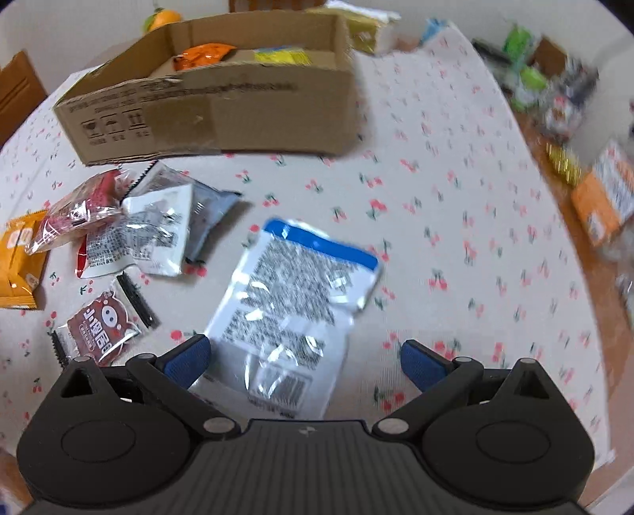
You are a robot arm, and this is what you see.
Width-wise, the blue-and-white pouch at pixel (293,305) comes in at 74 mm.
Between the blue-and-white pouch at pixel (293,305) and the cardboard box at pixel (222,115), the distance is 144 mm.
